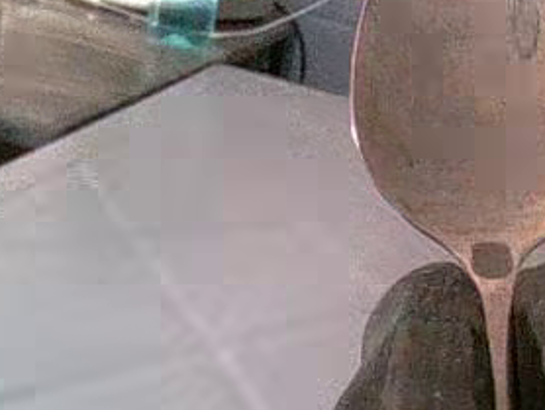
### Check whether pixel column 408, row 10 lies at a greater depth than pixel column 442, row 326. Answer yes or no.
Yes

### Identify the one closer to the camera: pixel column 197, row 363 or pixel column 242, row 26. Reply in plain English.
Looking at pixel column 197, row 363 and pixel column 242, row 26, what sits nearer the lens is pixel column 197, row 363.

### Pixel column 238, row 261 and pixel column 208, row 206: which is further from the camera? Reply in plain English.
Checking pixel column 238, row 261 against pixel column 208, row 206, the farther from the camera turns out to be pixel column 208, row 206.

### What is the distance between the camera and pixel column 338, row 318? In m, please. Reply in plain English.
Pixel column 338, row 318 appears at a camera distance of 0.372m.

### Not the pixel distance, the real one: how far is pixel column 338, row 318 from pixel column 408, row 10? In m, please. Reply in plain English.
The Euclidean distance from pixel column 338, row 318 to pixel column 408, row 10 measures 0.265m.

